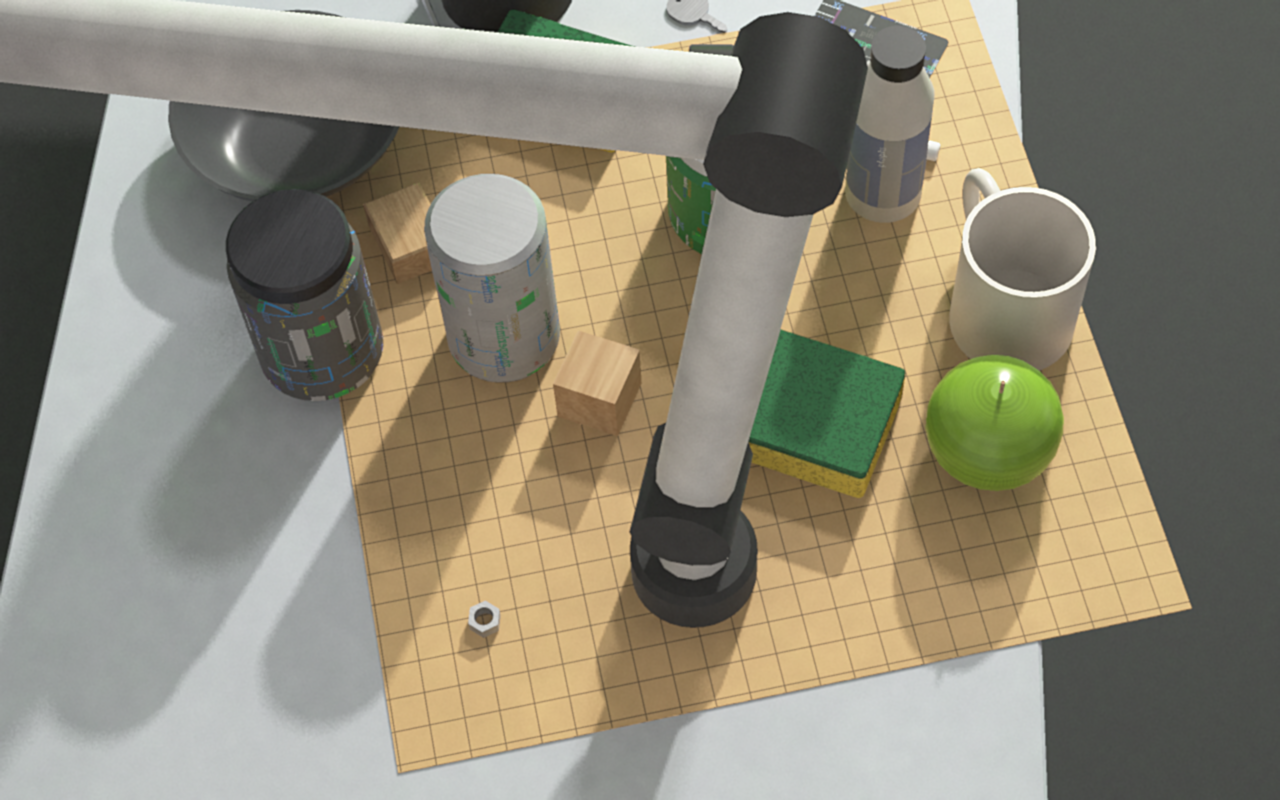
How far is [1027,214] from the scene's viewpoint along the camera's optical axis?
1.238m

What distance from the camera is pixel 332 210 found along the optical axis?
118.6cm

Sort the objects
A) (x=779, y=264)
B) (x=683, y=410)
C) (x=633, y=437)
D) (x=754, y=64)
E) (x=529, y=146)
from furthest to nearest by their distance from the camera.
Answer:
(x=529, y=146) > (x=633, y=437) > (x=683, y=410) > (x=779, y=264) > (x=754, y=64)

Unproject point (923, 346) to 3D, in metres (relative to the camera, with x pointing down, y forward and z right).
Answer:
(-0.031, 1.269, 0.165)

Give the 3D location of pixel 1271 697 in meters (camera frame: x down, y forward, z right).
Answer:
(0.274, 2.015, 0.583)

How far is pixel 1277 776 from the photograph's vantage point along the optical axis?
6.487 ft

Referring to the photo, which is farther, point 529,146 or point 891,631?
point 529,146

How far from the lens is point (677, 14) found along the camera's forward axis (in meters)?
1.395

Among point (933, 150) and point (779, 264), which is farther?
point (933, 150)

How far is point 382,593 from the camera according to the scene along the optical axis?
1203mm

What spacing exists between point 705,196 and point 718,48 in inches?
5.84

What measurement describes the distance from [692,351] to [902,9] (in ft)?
1.648

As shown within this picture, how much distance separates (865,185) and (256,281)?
0.364m

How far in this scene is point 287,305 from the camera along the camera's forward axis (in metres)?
1.176

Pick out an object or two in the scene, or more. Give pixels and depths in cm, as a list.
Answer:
- can [493, 276]: 116.5 cm
- nut [483, 610]: 119.1 cm

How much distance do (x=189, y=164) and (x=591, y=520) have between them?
1.079 feet

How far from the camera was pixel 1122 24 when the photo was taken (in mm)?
2411

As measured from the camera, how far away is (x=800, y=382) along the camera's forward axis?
4.021 feet
